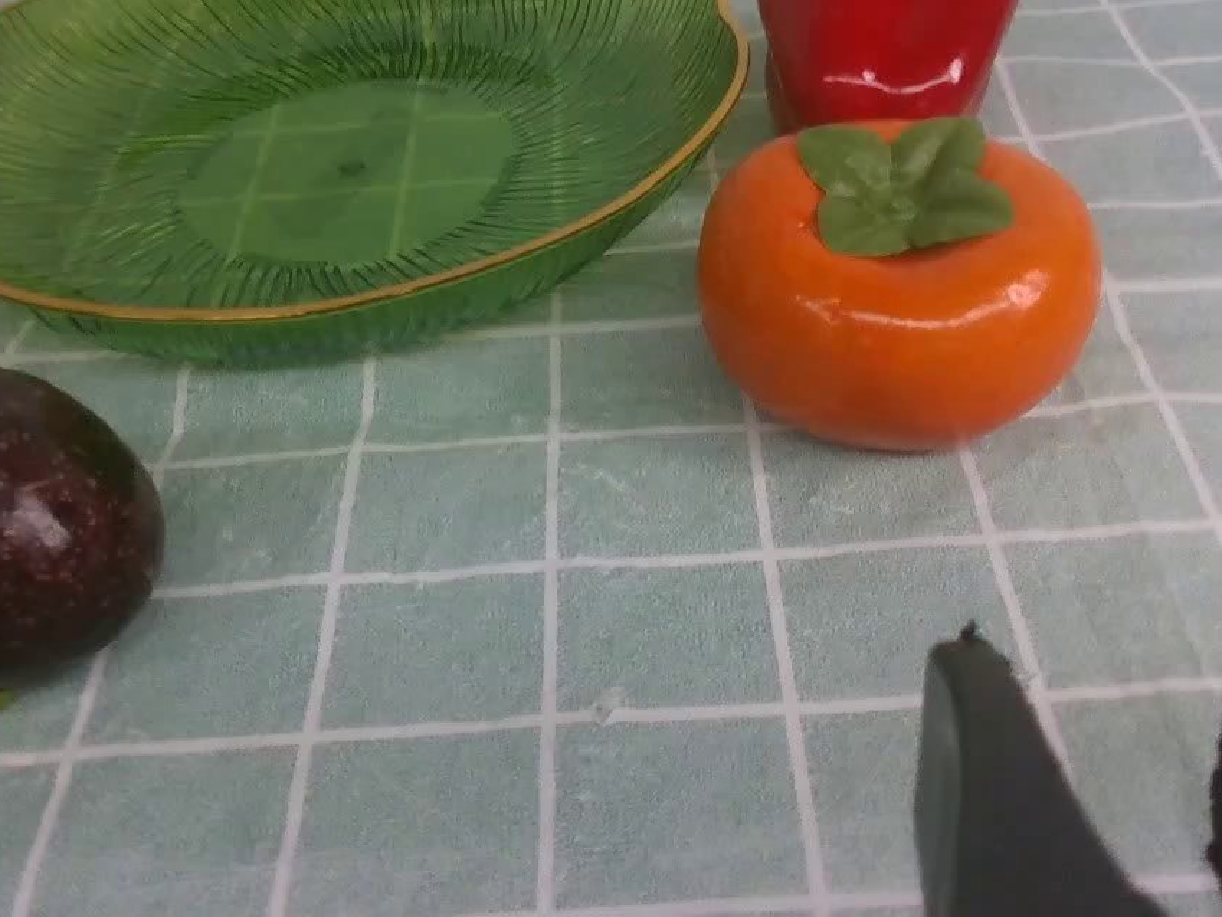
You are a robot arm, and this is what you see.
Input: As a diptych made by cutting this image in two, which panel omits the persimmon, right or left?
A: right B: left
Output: B: left
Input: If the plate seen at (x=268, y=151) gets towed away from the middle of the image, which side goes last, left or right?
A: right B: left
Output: A: right
